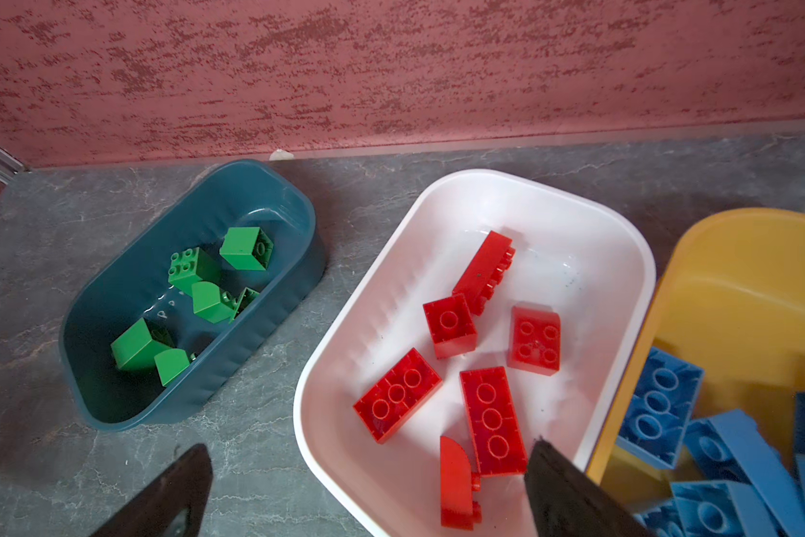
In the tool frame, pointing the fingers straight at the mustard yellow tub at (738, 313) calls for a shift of 0.269 m to the right and 0.036 m down.
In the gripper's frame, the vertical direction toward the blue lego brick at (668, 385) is down.
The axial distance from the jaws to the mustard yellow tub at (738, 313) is 0.131 m.
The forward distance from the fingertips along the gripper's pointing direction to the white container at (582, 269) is 0.175 m.
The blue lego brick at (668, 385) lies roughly 0.232 m from the fingertips.
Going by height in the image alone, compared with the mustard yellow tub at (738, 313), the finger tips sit lower.
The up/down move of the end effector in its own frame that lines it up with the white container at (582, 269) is 0.023 m down.
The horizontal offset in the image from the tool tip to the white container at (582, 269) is 0.180 m to the right.
